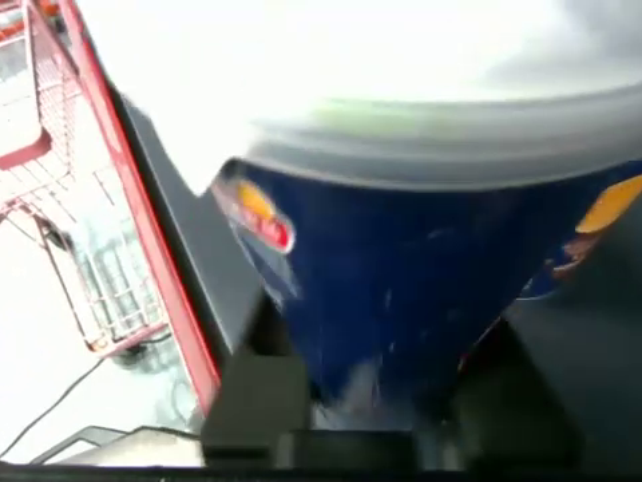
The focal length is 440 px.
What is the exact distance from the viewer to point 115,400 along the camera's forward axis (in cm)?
113.1

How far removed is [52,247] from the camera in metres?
1.323

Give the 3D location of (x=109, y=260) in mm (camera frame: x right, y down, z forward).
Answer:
(-637, 58, 1323)

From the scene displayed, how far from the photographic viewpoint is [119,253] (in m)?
1.329

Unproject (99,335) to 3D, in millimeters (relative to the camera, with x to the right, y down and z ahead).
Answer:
(-596, 254, 1185)

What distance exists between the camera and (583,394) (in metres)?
0.207

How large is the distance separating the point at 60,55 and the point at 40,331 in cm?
77.2

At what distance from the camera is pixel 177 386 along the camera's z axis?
1.146m

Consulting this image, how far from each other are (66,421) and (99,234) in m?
0.545

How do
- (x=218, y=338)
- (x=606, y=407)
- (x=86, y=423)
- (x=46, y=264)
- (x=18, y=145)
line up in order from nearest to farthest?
(x=606, y=407)
(x=218, y=338)
(x=18, y=145)
(x=86, y=423)
(x=46, y=264)

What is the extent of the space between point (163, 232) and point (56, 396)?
1.098 meters

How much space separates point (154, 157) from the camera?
0.320 meters

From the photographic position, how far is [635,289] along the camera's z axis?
233 mm

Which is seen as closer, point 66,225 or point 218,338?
point 218,338

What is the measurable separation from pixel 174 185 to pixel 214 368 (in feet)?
0.437

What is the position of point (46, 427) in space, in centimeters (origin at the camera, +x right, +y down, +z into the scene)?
(-69.3, 47.2, 111.0)

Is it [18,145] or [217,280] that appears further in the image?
[18,145]

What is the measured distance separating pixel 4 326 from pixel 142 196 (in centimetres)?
126.0

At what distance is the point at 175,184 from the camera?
30.4 centimetres

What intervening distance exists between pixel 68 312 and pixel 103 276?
0.132 meters

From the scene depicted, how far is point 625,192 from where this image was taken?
6.52 inches

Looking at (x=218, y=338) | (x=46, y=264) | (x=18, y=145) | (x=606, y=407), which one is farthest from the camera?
(x=46, y=264)
